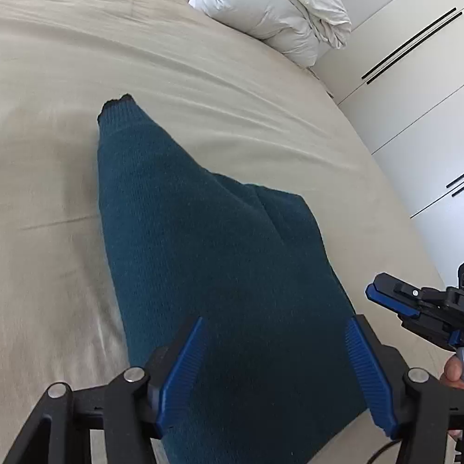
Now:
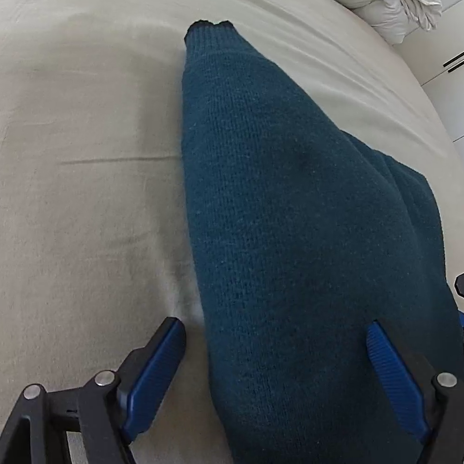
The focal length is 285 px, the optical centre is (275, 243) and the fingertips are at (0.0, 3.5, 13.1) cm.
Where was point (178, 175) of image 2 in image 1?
[93, 229]
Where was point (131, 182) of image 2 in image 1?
[63, 237]
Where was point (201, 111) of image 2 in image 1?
[108, 180]
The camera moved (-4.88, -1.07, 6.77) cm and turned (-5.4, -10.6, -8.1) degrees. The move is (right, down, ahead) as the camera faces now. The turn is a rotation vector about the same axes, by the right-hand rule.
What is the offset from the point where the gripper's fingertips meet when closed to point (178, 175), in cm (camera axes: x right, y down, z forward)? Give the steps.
In image 1: (93, 229)
Lens distortion: too large to triangulate
Depth by eye ≈ 13.8 cm
Right of the camera ≈ -5.0 cm
Down from the camera ≈ -3.5 cm
Offset = (right, down, depth) - fingertips = (-5.0, -3.5, 13.8) - (0.0, 3.5, 13.1) = (-5.0, -7.0, 0.7) cm
Is that point where the fingertips would close? no
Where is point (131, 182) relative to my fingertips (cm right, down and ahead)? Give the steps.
In image 1: (63, 237)
Lens distortion: too large to triangulate
Depth by eye ≈ 12.0 cm
Right of the camera ≈ -6.8 cm
Down from the camera ≈ -2.9 cm
Offset = (right, down, depth) - fingertips = (-6.8, -2.9, 12.0) - (0.0, 3.5, 13.1) = (-6.8, -6.4, -1.1) cm
Is that point where the fingertips would close? no
